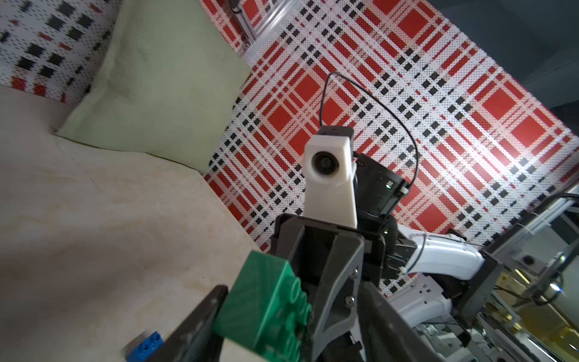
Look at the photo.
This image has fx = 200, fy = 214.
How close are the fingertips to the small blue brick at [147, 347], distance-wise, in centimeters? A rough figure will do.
28 cm.

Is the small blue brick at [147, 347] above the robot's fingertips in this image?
No.

